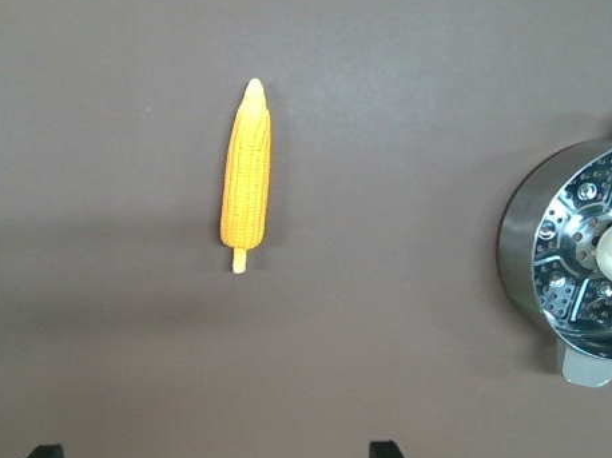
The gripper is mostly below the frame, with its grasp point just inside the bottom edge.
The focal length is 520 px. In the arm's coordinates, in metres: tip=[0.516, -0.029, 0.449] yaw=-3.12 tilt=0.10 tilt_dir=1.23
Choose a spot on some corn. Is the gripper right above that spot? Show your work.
Corn: at (242, 212)
Spot straight below the gripper: (252, 236)
Offset right in the picture ≈ -0.010 m
Offset up in the picture ≈ 0.026 m
Picture right, in the arm's axes = (cos(yaw), sin(yaw)) = (cos(-3.12), sin(-3.12)) = (-1.000, -0.022)
Picture up, in the arm's axes = (-sin(yaw), cos(yaw)) = (0.022, -1.000)
Move = offset right × picture right + offset up × picture up = -0.010 × (-1.000, -0.022) + 0.026 × (0.022, -1.000) = (0.011, -0.026) m
Target = tip + move = (0.516, -0.029) + (0.011, -0.026) = (0.527, -0.055) m
Distance to move = √(0.011² + (-0.026)²) = 0.028 m
Lined up (within 0.02 m)? 0.028 ≥ 0.02, so no
